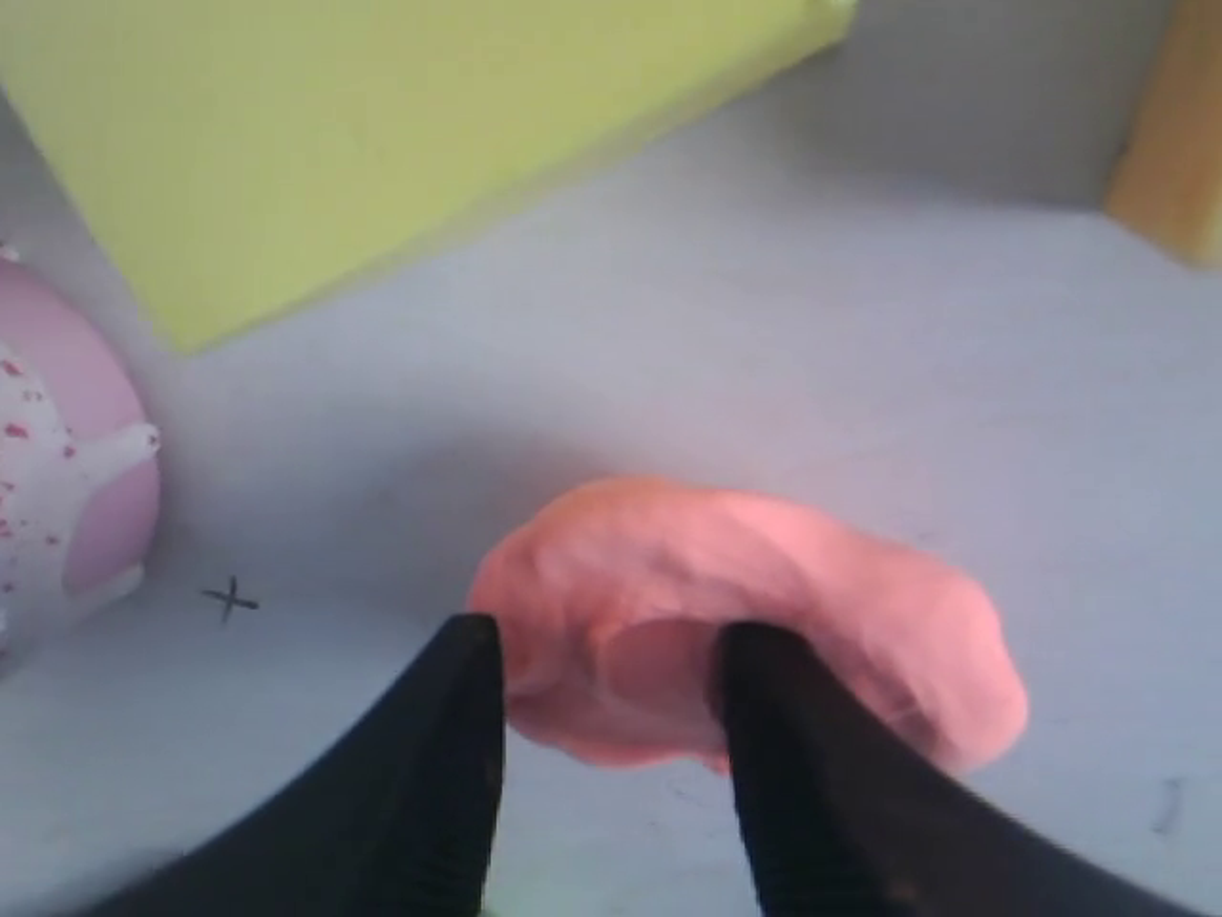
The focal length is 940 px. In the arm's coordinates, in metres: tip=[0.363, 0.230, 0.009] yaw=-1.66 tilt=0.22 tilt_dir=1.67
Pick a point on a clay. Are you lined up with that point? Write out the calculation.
Clay: at (764, 575)
Going straight down, the gripper lands at: (620, 685)
Offset right in the image ≈ 0.017 m
Offset up in the image ≈ 0.018 m
Image right, in the arm's axes = (cos(yaw), sin(yaw)) = (cos(-1.66), sin(-1.66)) = (-0.089, -0.996)
Image up, in the arm's axes = (-sin(yaw), cos(yaw)) = (0.996, -0.089)
Move = offset right × image right + offset up × image up = 0.017 × (-0.089, -0.996) + 0.018 × (0.996, -0.089) = (0.016, -0.019) m
Target = tip + move = (0.363, 0.230) + (0.016, -0.019) = (0.379, 0.211) m
Length of the move = √(0.016² + (-0.019)²) = 0.025 m
Lined up (within 0.02 m)? 0.025 ≥ 0.02, so no
